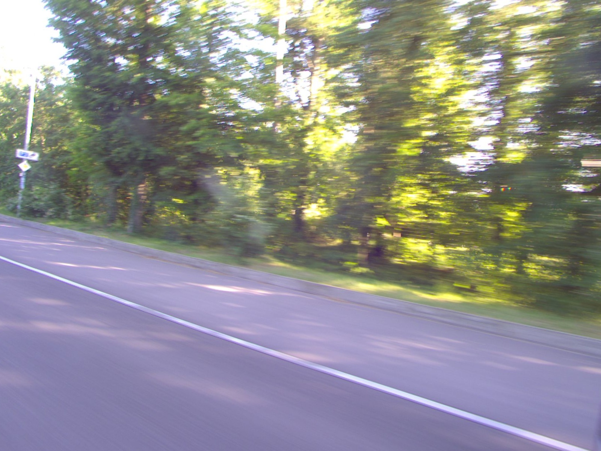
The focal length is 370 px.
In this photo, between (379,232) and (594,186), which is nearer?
(594,186)

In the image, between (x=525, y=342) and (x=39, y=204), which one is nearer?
(x=525, y=342)

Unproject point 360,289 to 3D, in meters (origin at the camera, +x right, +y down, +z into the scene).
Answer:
(1.55, 1.60, 9.60)

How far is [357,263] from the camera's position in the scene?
542 inches

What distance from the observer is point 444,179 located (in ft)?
35.8

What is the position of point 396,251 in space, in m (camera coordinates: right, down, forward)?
(5.12, 1.36, 19.81)

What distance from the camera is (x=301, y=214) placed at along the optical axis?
2542 centimetres

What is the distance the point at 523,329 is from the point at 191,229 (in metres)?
13.8

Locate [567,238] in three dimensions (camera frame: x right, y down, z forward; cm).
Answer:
(589, 28, 816)

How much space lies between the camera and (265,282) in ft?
35.5

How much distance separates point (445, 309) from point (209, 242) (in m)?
9.54

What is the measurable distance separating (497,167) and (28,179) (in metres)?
27.3

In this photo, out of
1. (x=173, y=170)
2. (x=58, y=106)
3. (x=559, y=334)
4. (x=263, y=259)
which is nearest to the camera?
(x=559, y=334)

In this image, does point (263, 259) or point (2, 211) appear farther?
point (2, 211)

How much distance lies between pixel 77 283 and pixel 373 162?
8.32m

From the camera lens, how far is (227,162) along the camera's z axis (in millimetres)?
15580

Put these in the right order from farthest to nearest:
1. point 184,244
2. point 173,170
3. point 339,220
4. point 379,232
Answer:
point 379,232 > point 184,244 > point 173,170 > point 339,220

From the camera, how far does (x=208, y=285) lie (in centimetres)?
942

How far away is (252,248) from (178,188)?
23.6 feet

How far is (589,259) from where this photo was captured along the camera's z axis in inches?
318

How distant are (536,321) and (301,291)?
555cm

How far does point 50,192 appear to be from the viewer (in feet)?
66.7

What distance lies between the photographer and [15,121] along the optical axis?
27.0m
